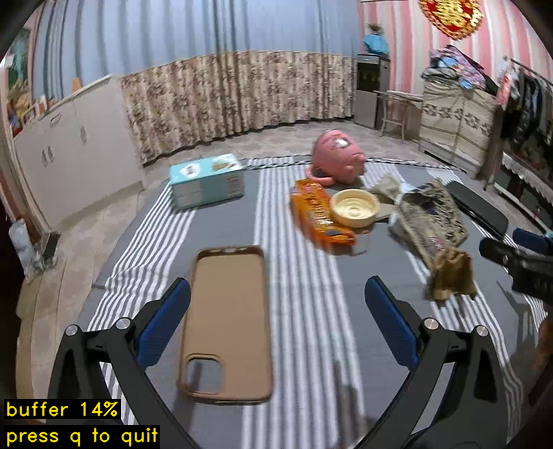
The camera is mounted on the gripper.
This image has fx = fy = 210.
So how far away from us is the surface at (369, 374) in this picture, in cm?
The camera is 11.9 centimetres from the surface at (369, 374).
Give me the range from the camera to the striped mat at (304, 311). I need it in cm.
Maybe 17.2 centimetres.
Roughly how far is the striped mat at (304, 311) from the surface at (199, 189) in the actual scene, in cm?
My estimate is 21.7 centimetres.
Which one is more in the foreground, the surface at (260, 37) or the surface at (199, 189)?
The surface at (199, 189) sits closer.
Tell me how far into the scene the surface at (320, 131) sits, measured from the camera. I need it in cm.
I'd say 223.9 centimetres.
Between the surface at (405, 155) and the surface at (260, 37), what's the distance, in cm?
Somewhere around 192.2 centimetres.
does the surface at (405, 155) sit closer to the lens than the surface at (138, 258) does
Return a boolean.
False
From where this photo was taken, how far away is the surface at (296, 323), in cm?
The depth is 16.3 centimetres.
